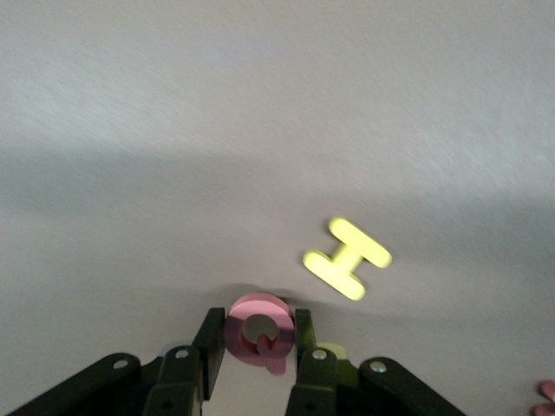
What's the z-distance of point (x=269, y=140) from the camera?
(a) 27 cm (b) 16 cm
(b) 16 cm

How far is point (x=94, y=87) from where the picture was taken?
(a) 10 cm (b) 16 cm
(b) 16 cm

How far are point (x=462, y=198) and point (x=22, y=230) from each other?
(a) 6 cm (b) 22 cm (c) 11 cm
(b) 22 cm

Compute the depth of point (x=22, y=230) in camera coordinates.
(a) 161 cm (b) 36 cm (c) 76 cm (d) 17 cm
(d) 17 cm

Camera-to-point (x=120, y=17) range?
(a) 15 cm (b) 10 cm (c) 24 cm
(a) 15 cm

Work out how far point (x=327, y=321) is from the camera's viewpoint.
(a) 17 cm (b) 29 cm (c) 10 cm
(a) 17 cm

